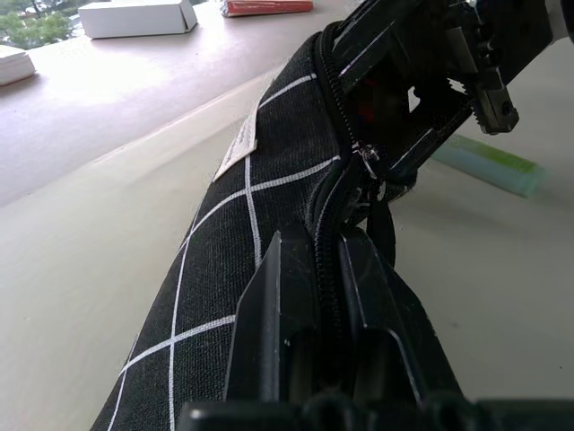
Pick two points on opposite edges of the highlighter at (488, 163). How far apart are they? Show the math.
Actual size ≈ 2.4 cm
Edges: (482, 180), (495, 147)
Apparent size = sqrt((495 - 482)^2 + (180 - 147)^2) = 35 px
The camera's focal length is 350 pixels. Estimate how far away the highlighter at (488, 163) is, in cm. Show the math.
Depth = focal length * actual size / apparent size = 350 * 2.4 / 35 = 24.0 cm
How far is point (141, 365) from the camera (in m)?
0.109
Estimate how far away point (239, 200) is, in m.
0.122
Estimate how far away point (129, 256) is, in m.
0.207
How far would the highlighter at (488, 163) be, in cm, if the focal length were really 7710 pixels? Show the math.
Depth = focal length * actual size / apparent size = 7710 * 2.4 / 35 = 528.7 cm
